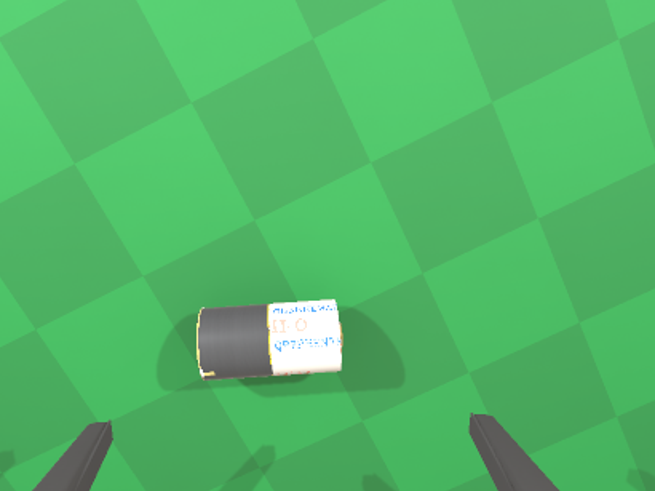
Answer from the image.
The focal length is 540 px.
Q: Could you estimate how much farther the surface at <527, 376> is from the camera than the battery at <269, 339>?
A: 1.6 inches.
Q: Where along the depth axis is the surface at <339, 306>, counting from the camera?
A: 8.4 inches.
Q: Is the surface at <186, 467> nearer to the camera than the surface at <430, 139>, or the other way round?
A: The surface at <430, 139>.
